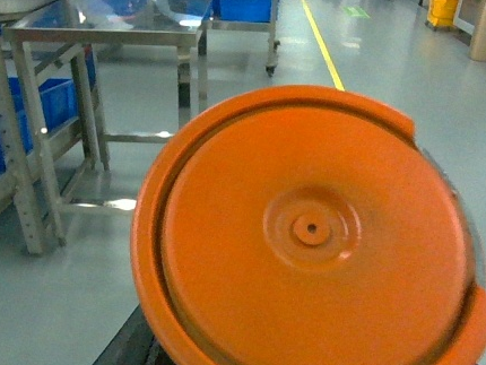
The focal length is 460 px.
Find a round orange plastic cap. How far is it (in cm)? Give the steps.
Location: (302, 242)
Edges: (147, 318), (460, 209)
Size in pixels = √((460 - 147)² + (318 - 209)²) = 331 px
True size ≈ 4.8 cm
Depth = focal length × true size / size in pixels = 460 × 4.8 / 331 = 6.7 cm
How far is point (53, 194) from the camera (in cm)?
154.9
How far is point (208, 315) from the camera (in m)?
0.065
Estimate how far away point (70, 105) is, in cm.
208.5
